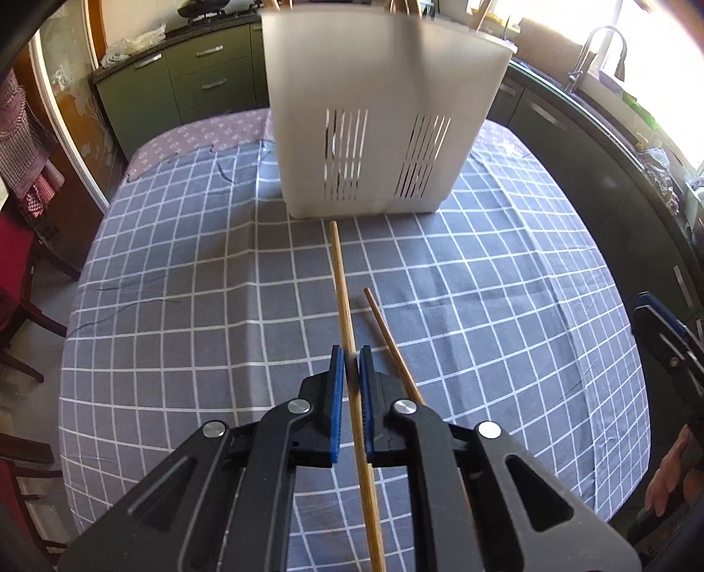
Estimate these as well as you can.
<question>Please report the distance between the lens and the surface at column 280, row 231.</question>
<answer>20.1 cm</answer>
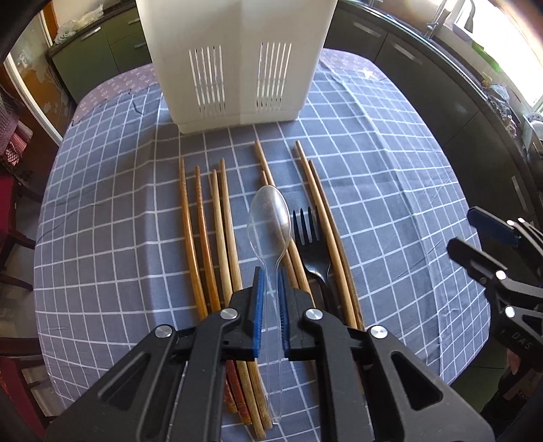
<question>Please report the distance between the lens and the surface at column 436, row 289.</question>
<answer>16.0 cm</answer>
